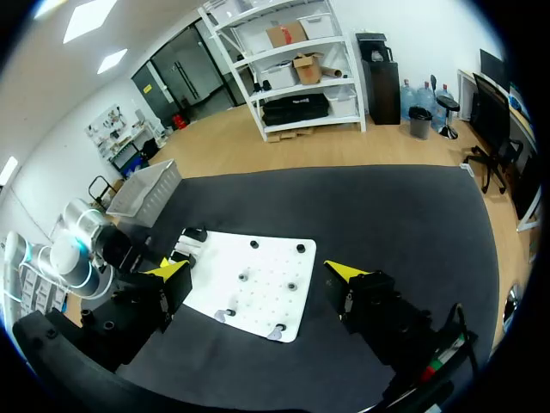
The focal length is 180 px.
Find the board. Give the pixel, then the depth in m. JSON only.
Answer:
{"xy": [250, 288], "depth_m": 0.256}

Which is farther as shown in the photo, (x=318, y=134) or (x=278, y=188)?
(x=318, y=134)

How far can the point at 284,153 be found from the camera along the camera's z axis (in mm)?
1785

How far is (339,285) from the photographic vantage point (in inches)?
3.18

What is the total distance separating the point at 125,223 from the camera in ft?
1.868

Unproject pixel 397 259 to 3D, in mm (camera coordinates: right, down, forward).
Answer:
(194, 85, 202)

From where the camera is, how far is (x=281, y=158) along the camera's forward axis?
1.747 metres

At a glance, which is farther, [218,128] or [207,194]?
[218,128]

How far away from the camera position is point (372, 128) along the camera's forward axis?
5.138ft

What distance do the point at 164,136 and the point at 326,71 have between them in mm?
4141

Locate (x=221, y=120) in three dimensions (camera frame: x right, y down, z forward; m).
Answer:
(-0.827, -1.560, 3.242)

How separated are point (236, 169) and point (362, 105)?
1462mm

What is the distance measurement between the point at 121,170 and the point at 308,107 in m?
3.321

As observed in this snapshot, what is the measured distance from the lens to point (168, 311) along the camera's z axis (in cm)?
6.6

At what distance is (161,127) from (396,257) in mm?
5264

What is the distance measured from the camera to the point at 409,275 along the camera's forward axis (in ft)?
0.584

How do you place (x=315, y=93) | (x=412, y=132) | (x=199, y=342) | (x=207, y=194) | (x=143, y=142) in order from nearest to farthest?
(x=199, y=342) → (x=207, y=194) → (x=412, y=132) → (x=315, y=93) → (x=143, y=142)

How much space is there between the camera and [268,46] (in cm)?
139.3
